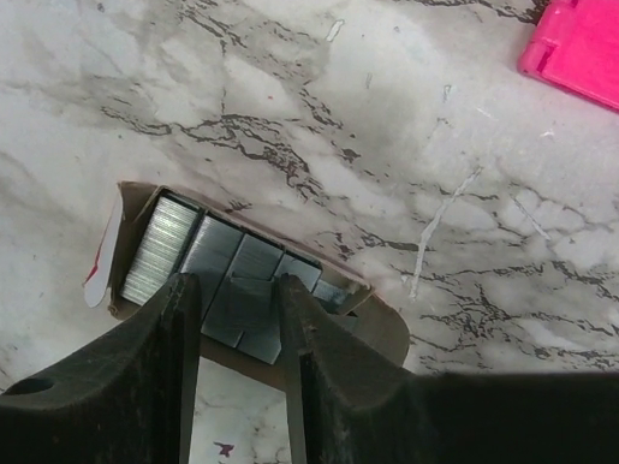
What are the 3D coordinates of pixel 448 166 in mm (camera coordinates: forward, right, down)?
(153, 39, -19)

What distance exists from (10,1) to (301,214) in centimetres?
10.3

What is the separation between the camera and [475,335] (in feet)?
0.55

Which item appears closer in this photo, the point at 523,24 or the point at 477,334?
the point at 523,24

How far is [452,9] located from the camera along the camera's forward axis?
0.464 ft

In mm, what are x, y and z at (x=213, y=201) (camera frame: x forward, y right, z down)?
(153, -29, -9)

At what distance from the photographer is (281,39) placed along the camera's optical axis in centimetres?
14.2

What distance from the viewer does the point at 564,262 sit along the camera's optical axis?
0.16 m

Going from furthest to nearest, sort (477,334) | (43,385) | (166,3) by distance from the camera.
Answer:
(477,334)
(166,3)
(43,385)

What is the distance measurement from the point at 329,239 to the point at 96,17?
92 mm

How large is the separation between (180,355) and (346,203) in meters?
0.07

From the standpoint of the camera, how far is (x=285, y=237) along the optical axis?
157mm

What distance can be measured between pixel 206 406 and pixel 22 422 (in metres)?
0.14

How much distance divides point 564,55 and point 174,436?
5.14 inches

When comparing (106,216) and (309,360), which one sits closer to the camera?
(309,360)

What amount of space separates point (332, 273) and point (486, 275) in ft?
0.15

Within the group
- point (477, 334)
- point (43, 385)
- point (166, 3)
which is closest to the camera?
point (43, 385)

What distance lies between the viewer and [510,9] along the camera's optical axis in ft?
0.47

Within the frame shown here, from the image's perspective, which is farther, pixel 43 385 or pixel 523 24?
pixel 523 24

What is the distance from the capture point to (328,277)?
0.507 ft

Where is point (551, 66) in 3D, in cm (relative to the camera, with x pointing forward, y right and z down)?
(13.9, 6.2, -4.3)

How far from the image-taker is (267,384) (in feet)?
0.54

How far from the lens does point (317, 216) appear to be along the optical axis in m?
0.16
